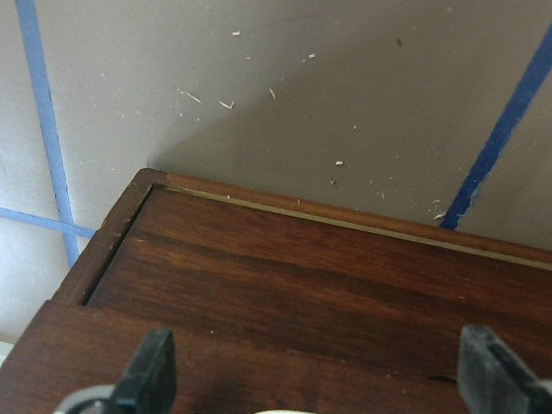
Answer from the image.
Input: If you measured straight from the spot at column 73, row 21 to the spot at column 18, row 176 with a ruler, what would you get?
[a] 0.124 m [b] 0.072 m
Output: a
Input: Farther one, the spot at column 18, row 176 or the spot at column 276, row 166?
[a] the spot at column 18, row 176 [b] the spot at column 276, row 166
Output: a
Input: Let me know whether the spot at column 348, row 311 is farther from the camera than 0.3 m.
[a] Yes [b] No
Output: b
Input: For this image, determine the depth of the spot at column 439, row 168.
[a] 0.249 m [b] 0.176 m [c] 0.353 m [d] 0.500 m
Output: a
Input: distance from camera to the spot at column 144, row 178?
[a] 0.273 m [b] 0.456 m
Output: a
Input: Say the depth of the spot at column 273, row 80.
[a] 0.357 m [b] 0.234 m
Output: b
